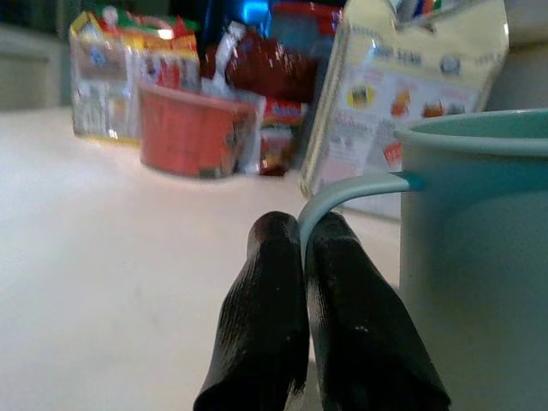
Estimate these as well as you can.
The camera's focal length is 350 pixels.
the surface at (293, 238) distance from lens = 8.1 cm
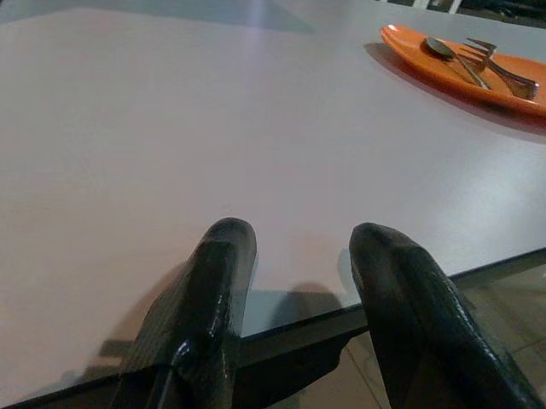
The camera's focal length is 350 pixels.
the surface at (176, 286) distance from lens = 7.0 cm
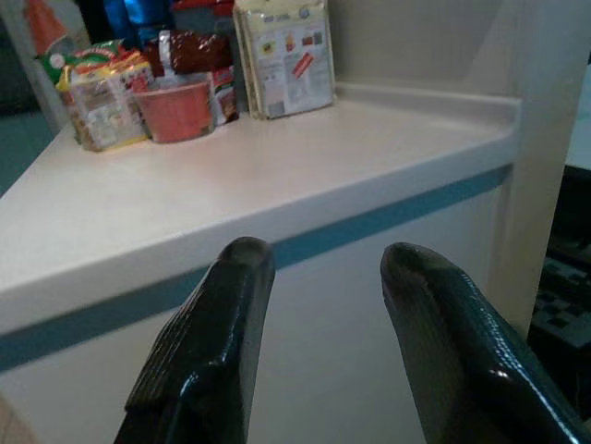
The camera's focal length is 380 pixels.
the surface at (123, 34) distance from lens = 73.0 cm
